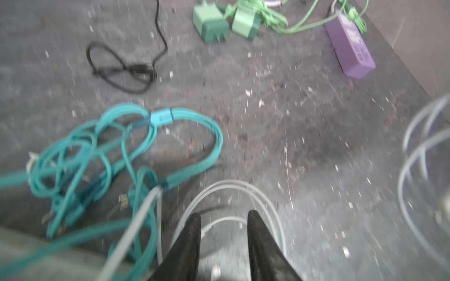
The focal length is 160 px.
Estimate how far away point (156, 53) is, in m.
0.218
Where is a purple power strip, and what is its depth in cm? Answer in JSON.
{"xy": [357, 62], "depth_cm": 30.7}
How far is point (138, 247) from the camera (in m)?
0.133
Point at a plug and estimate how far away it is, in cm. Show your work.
Position in the image: (211, 25)
Edge pixels: (197, 31), (223, 15)
Apparent size = √((223 − 197)² + (31 − 15)²) = 31 px
True size ≈ 4.6 cm
Distance = focal length × true size ÷ apparent size = 160 × 4.6 ÷ 31 = 23.7 cm
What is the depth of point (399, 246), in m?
0.212
